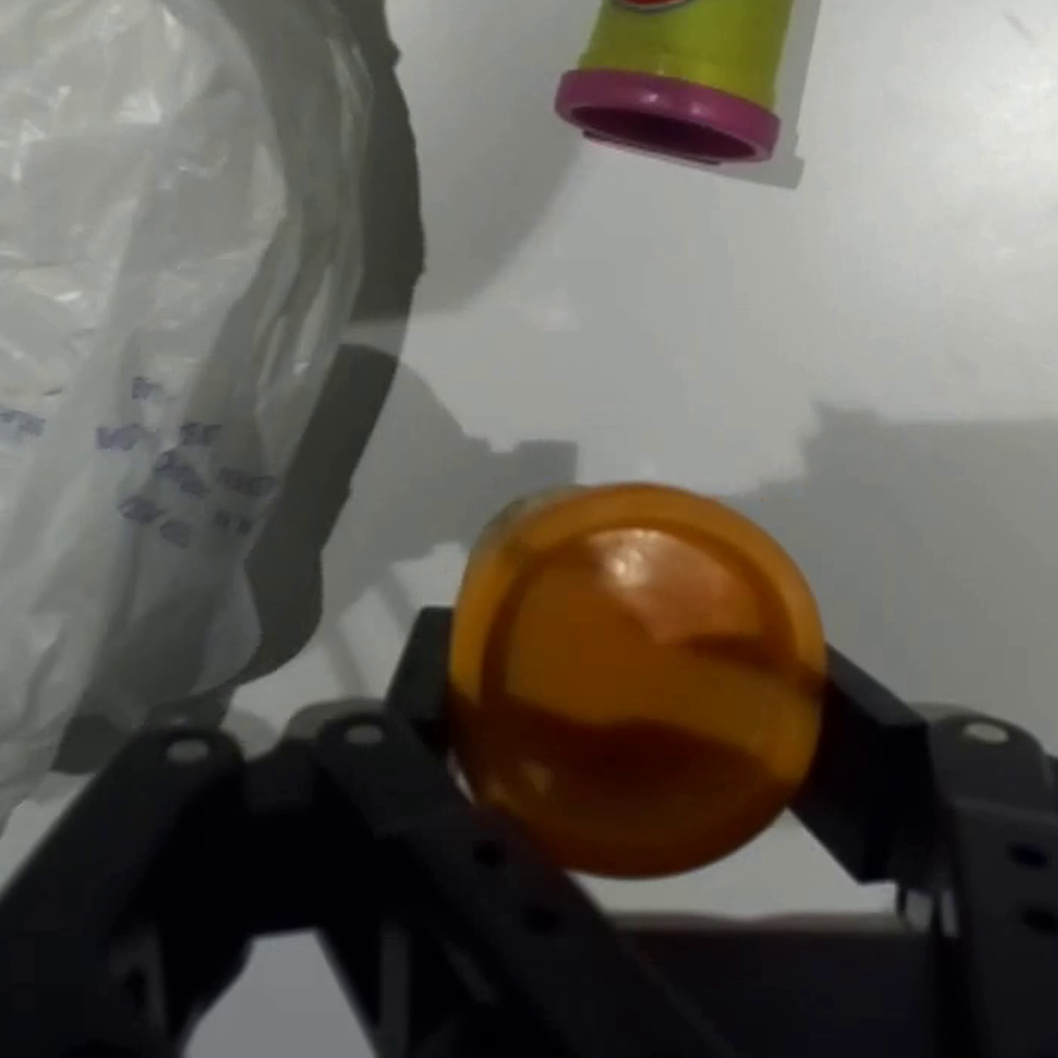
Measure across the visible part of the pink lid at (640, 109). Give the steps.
Physical span ≈ 4.8 cm
Edges: (559, 90), (776, 142)
Span in the image = √((776 - 559)² + (142 - 90)²) = 223 px
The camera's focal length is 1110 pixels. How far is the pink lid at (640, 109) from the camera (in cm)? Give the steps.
Depth = focal length · physical span / span in the image = 1110 · 4.8 / 223 = 23.9 cm
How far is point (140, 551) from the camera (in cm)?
27.9
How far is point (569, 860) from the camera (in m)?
0.14
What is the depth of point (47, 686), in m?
0.28
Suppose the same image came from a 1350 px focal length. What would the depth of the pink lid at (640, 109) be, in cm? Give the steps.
Depth = focal length · physical span / span in the image = 1350 · 4.8 / 223 = 29.1 cm
